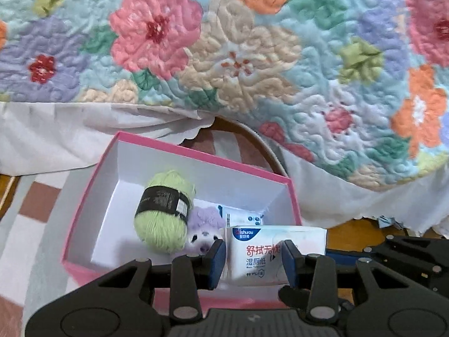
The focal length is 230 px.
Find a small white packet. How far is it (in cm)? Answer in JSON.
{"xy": [254, 248], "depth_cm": 15.0}
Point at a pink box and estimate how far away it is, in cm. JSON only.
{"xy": [103, 241], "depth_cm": 28.4}
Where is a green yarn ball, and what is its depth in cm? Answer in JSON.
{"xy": [164, 232], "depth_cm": 28.3}
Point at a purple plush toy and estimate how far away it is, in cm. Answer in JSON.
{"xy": [205, 222], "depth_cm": 34.5}
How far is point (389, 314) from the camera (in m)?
0.05
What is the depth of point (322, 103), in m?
0.29
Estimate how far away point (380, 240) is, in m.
0.60
